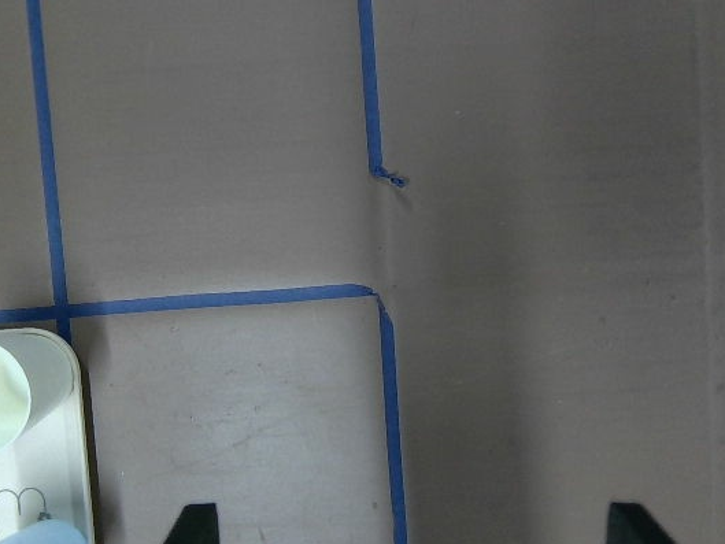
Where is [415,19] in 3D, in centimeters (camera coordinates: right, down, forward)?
(3.9, -18.3, 46.5)

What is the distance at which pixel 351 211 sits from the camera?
470mm

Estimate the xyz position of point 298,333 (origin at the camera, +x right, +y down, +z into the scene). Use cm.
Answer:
(-4.8, 4.6, 47.4)

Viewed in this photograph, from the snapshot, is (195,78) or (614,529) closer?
(614,529)

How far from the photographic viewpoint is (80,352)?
0.479 meters

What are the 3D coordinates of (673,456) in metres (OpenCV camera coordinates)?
(0.234, 0.139, 0.472)

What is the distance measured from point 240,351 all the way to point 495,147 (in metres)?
0.242

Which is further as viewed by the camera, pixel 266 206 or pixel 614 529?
pixel 266 206

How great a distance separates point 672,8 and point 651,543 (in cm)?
45.1

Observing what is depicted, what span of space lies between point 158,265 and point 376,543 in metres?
0.266

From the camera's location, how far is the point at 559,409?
47.2 cm

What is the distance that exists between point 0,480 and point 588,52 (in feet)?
1.782

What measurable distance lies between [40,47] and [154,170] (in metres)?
0.121

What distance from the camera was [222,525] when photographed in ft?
1.572

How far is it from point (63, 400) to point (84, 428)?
0.090 feet

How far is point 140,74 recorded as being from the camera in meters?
0.470

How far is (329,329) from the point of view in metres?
0.473

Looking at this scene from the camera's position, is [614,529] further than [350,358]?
No

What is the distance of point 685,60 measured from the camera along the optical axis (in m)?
0.463

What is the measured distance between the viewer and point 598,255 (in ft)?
1.537

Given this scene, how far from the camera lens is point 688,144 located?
46.5 cm
